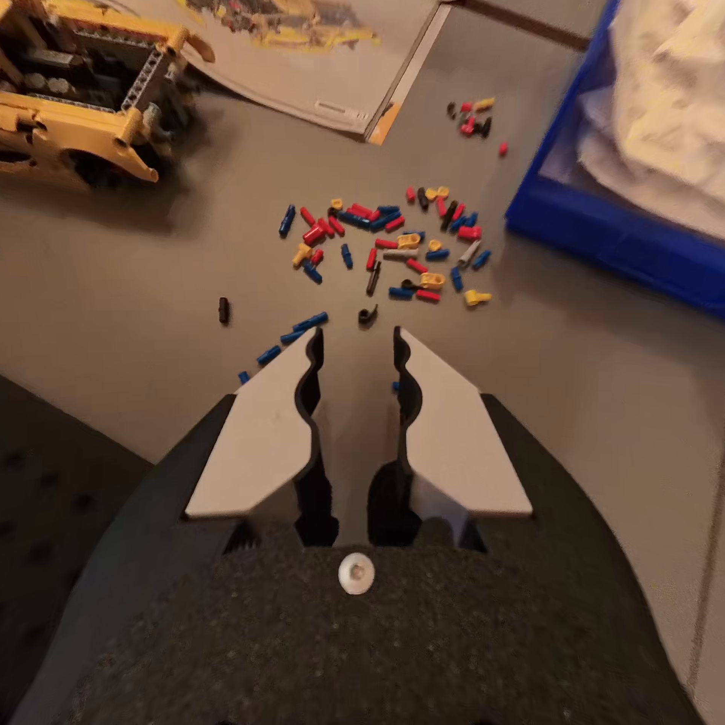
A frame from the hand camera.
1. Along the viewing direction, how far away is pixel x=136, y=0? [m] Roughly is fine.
0.23
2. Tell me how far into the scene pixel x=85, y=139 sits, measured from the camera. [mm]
179
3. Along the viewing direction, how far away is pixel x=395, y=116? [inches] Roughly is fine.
10
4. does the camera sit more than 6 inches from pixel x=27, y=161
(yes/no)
yes
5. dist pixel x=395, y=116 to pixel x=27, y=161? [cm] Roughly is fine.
27
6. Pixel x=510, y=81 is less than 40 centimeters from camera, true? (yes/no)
yes
